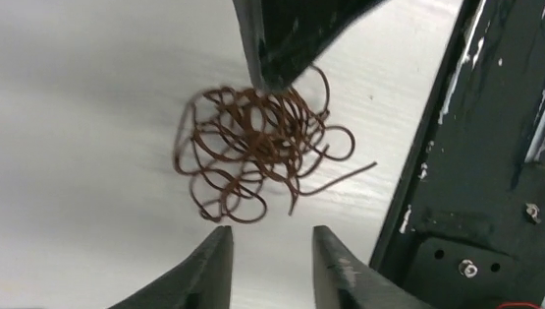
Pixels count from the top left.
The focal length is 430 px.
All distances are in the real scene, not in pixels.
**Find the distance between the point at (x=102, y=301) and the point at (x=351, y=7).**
8.7 in.

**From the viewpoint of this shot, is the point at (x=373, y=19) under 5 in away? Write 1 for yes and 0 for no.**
0

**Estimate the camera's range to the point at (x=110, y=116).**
8.9 in.

